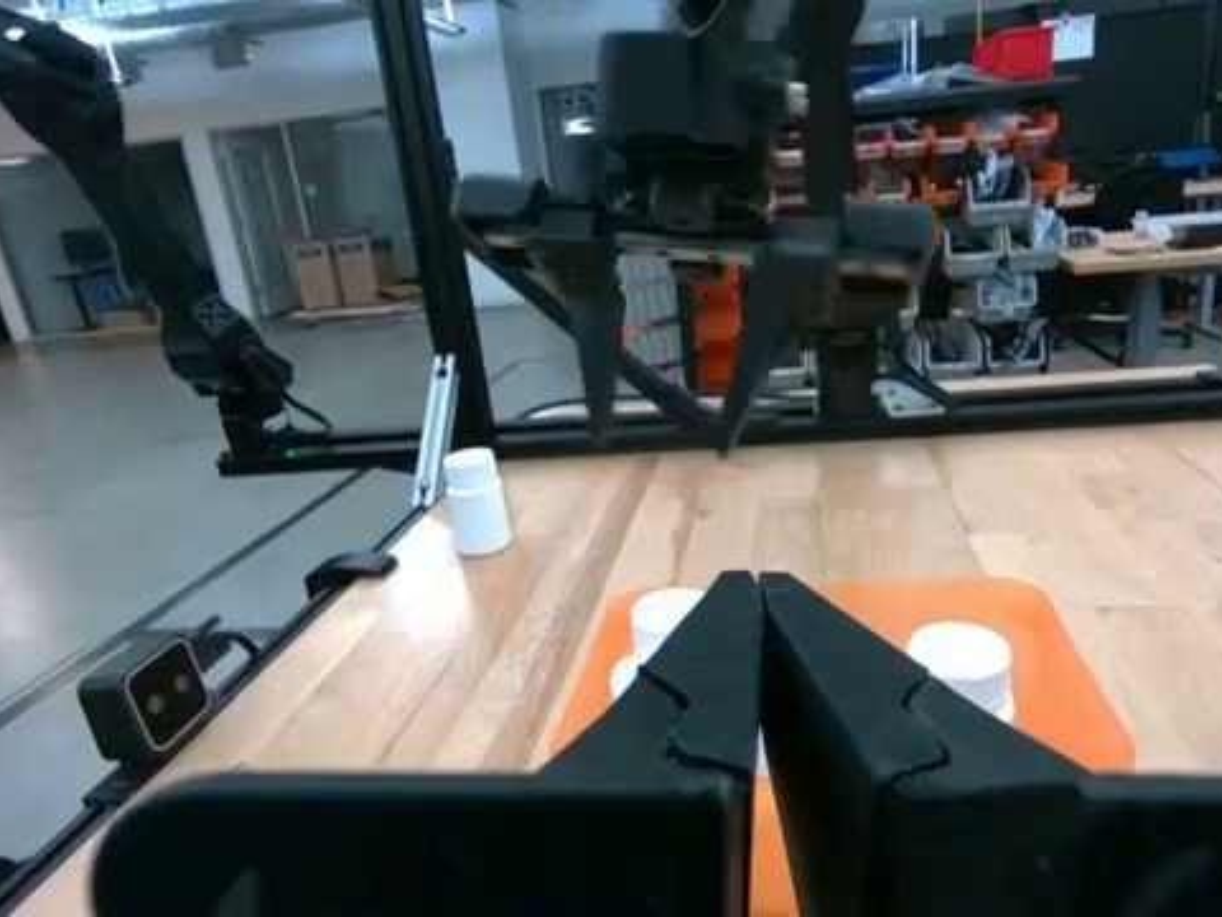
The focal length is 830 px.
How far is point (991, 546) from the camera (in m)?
0.53
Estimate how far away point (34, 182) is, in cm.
449.5
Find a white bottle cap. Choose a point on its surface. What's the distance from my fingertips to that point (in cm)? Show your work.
Where the fingertips would meet: pixel (748, 602), depth: about 10.9 cm
White bottle cap: pixel (963, 653), depth: about 30.1 cm
Forward = object depth - fingertip depth = 30.1 - 10.9 = 19.2 cm
Right of the fingertips: about 9.8 cm
Down from the fingertips: about 5.2 cm
Total distance = sqrt(forward^2 + right^2 + down^2) = sqrt(19.2^2 + 9.8^2 + 5.2^2) = 22.2 cm
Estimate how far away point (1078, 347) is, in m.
2.77
